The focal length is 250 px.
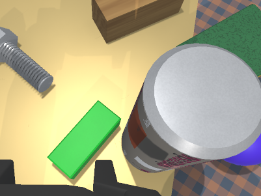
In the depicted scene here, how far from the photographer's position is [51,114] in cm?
23.3

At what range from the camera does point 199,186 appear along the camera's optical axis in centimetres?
23.0

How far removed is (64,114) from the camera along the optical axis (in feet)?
0.77

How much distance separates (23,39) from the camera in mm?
256

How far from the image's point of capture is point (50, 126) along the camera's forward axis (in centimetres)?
22.9

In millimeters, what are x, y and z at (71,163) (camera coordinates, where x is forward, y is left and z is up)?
(195, 47, -53)

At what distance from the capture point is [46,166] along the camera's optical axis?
0.711ft

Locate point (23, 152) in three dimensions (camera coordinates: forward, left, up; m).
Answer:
(0.218, 0.099, -0.050)

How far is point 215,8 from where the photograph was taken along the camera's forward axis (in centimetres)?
29.6

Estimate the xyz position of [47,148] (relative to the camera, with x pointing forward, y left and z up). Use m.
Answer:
(0.222, 0.077, -0.046)

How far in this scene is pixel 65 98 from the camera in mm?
240

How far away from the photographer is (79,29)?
0.875 ft
